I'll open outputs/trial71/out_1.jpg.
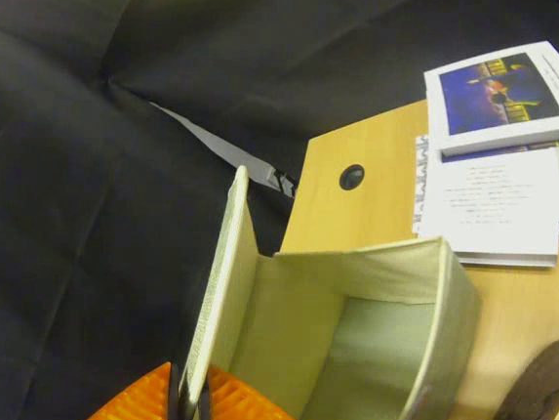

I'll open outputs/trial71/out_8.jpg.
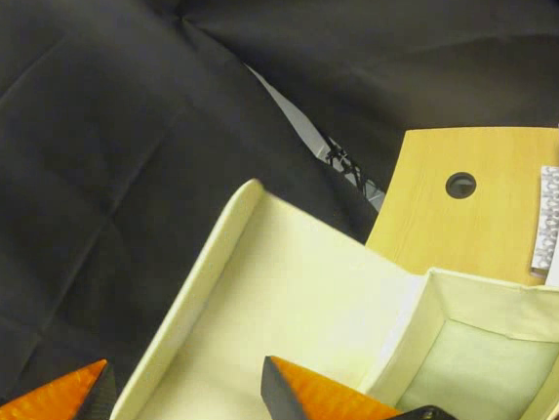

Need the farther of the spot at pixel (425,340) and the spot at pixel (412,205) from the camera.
the spot at pixel (412,205)
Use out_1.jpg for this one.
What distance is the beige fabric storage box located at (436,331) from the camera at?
0.176 m
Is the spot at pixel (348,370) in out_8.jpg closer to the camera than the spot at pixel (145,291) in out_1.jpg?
yes
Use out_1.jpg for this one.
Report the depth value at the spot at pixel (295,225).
0.656 m
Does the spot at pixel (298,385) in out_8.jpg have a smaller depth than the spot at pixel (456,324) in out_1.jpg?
yes
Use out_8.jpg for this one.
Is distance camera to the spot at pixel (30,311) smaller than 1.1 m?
yes
